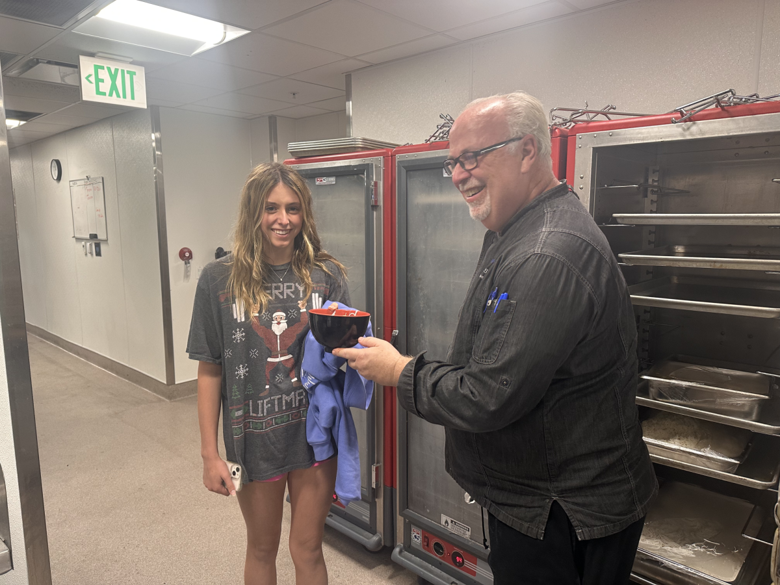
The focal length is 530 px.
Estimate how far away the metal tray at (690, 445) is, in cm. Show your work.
Edge pixels: (642, 428), (747, 453)
Real size ~ 33.3 cm
Apparent size = sqrt((747 - 642)**2 + (453 - 428)**2) = 108 px
Distance = focal length * real size / apparent size = 530 * 33.3 / 108 = 163.4 cm
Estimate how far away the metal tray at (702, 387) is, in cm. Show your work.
Edge pixels: (640, 377), (769, 398)
Real size ~ 39.2 cm
Apparent size = sqrt((769 - 640)**2 + (398 - 377)**2) = 131 px
Distance = focal length * real size / apparent size = 530 * 39.2 / 131 = 158.6 cm
